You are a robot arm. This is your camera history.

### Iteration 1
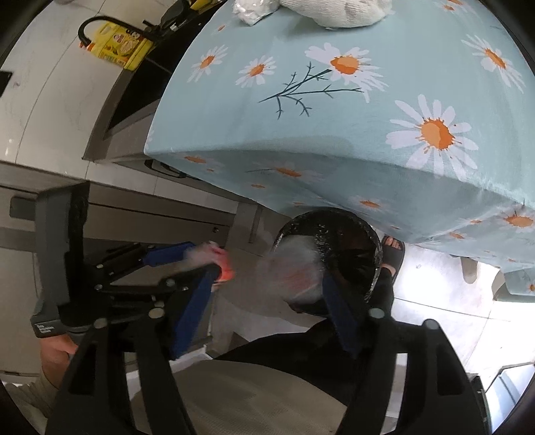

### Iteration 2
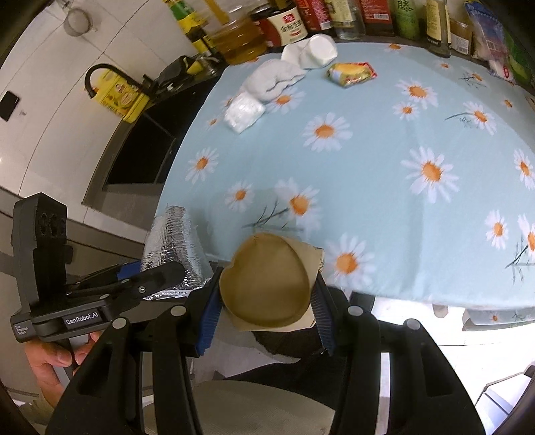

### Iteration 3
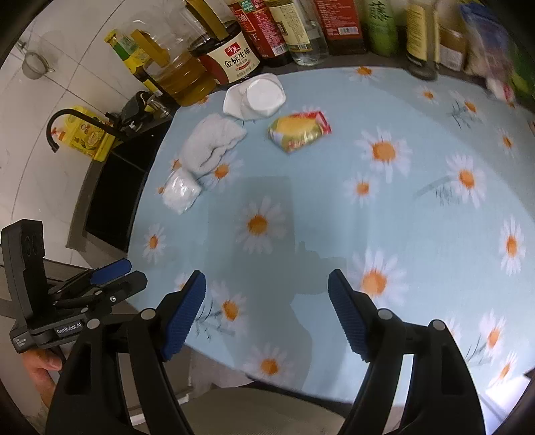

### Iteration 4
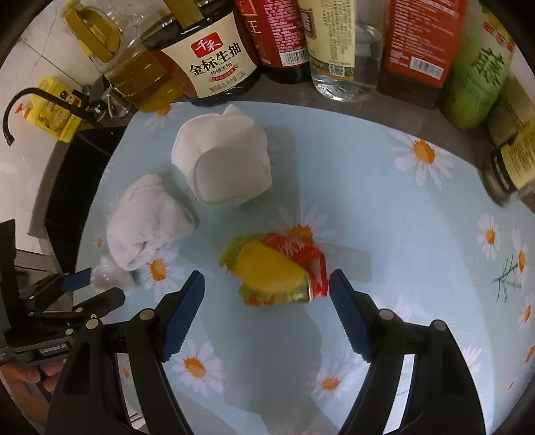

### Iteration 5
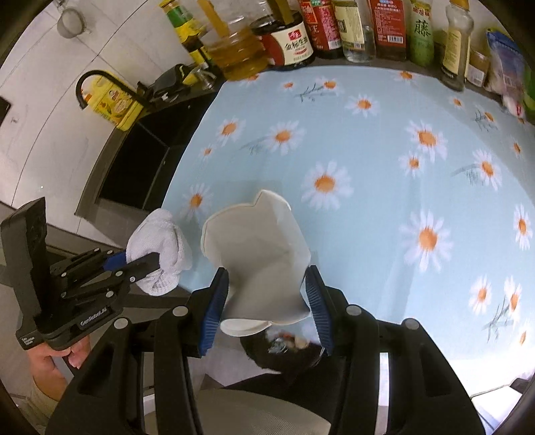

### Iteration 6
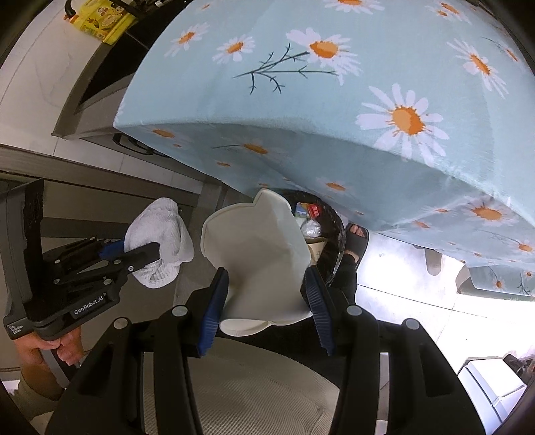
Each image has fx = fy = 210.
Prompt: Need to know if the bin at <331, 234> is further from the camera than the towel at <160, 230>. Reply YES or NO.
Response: YES.

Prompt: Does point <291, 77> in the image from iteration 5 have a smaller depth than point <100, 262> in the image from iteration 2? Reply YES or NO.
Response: YES.

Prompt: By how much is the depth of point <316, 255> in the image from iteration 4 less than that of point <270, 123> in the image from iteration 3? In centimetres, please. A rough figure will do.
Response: 14 cm.

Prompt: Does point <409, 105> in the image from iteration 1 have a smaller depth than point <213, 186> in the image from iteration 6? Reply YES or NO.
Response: YES.

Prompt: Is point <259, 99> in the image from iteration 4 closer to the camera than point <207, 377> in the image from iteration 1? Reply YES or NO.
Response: YES.

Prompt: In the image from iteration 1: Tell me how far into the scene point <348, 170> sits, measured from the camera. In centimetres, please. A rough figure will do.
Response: 12 cm.

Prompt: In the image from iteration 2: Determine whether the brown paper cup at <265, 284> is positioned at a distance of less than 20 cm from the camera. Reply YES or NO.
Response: YES.

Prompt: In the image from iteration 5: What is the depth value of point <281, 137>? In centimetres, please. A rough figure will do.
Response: 27 cm.

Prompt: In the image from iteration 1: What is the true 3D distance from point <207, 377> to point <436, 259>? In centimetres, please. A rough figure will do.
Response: 97 cm.

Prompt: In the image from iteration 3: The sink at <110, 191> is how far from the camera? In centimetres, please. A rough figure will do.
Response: 58 cm.

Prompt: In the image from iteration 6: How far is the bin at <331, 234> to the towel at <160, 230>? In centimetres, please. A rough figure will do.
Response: 39 cm.

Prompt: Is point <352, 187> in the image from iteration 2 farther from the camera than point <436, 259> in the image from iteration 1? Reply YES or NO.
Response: NO.

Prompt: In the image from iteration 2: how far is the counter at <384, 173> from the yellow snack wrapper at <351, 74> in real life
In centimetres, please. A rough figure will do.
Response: 16 cm.

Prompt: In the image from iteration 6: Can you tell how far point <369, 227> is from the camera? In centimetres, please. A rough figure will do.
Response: 44 cm.

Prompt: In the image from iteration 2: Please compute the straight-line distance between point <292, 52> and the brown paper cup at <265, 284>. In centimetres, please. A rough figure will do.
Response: 37 cm.

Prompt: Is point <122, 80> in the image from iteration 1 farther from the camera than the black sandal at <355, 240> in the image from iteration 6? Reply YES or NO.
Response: NO.

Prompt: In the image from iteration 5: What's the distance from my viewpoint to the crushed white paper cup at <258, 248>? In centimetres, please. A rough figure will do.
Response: 12 cm.

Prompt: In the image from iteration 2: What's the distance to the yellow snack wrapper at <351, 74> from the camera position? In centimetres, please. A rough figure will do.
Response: 21 cm.

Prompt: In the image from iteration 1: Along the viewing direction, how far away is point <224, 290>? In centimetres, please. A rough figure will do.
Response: 123 cm.

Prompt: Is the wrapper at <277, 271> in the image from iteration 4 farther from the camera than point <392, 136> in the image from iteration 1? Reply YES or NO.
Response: YES.

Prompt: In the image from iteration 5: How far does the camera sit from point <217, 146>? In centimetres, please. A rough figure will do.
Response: 32 cm.

